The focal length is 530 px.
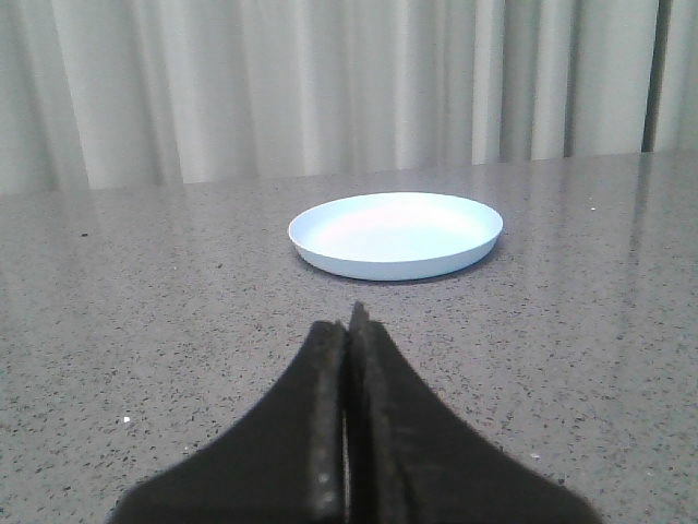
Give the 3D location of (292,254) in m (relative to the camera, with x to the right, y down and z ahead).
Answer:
(-0.050, 0.015, 0.471)

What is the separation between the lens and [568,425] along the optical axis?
245 mm

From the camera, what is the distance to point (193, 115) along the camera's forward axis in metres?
0.717

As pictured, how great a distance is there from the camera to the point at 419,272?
394 millimetres

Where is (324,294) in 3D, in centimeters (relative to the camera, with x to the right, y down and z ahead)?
(-1.9, 4.1, 39.1)

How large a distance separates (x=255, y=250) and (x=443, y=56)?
0.411 metres

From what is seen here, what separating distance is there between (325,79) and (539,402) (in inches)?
21.96

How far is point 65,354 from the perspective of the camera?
0.331 metres

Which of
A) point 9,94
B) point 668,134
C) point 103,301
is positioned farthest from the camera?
point 668,134

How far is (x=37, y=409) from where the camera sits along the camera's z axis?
0.921 feet

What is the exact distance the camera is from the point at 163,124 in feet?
2.436

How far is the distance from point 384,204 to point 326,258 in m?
0.161

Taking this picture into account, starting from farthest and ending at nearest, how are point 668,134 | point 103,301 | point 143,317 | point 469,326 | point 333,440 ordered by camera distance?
point 668,134, point 103,301, point 143,317, point 469,326, point 333,440

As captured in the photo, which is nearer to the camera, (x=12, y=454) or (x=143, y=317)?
(x=12, y=454)

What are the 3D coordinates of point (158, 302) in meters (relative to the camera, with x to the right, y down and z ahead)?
(-0.140, 0.048, 0.392)

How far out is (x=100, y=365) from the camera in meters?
0.317

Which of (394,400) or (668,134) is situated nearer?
(394,400)

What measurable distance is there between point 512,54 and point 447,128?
5.06 inches

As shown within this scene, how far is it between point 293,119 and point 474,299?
0.456 meters

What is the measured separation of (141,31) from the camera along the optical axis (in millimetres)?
699

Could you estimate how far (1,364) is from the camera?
1.066 ft

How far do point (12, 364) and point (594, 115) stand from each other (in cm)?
74.9

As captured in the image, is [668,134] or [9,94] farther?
[668,134]
